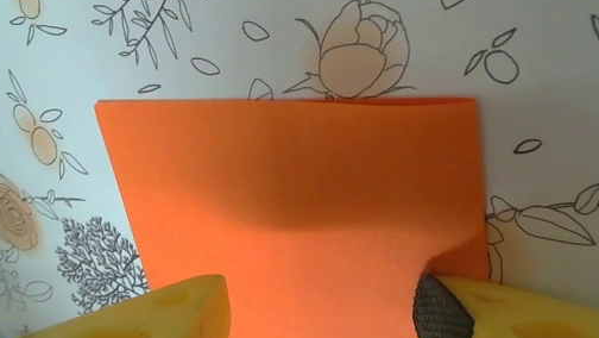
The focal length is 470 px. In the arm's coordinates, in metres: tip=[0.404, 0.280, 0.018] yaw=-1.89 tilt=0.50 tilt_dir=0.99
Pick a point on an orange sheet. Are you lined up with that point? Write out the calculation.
Orange sheet: at (321, 205)
Where the gripper would land: (345, 275)
Error right in the image ≈ -0.005 m
Error up in the image ≈ 0.016 m
Image right, in the arm's axes = (cos(yaw), sin(yaw)) = (cos(-1.89), sin(-1.89)) = (-0.314, -0.949)
Image up, in the arm's axes = (-sin(yaw), cos(yaw)) = (0.949, -0.314)
Move = error right * image right + error up * image up = -0.005 * (-0.314, -0.949) + 0.016 * (0.949, -0.314) = (0.017, 0.000) m
New position = tip + move = (0.404, 0.280) + (0.017, 0.000) = (0.421, 0.280) m
Distance to move = sqrt(0.017^2 + 0.000^2) = 0.017 m
Lined up (within 0.02 m)? 0.017 < 0.02, so yes
